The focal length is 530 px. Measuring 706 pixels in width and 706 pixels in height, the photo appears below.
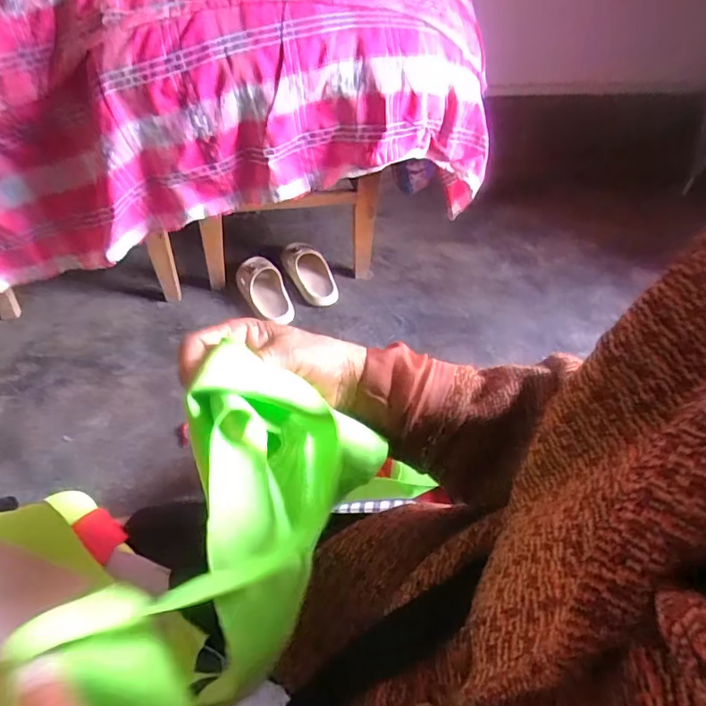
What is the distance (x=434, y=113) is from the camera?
2.984 feet

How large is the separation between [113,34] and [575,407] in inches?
31.91

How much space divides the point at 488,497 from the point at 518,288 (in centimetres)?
95.8

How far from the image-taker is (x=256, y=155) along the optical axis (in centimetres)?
90.2

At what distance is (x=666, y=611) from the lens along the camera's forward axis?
154mm

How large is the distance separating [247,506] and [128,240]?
2.696 ft

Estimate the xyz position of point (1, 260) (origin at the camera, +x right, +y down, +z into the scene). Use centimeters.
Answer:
(-66.8, -17.6, 101.5)

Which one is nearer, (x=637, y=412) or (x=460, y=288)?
(x=637, y=412)

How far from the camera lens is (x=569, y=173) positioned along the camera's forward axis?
5.668 ft

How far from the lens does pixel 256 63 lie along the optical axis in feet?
2.63

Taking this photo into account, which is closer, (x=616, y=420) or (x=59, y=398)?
(x=616, y=420)

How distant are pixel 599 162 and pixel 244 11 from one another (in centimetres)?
137.9

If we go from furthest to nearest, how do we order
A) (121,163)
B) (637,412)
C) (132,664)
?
(121,163) → (637,412) → (132,664)

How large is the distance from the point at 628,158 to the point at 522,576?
75.05 inches

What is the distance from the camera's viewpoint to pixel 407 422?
1.239 feet

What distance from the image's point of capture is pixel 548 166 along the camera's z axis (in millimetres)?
1681

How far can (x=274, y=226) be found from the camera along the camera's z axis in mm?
1332

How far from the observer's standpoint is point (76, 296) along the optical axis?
3.883 feet

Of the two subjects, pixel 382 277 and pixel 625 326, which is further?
pixel 382 277

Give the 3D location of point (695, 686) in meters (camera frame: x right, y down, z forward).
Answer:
(0.088, 0.086, 0.138)

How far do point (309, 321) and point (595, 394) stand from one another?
0.95m

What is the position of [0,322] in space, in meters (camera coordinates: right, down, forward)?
(-0.747, -0.065, 1.132)

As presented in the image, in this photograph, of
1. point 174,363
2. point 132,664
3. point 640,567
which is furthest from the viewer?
point 174,363
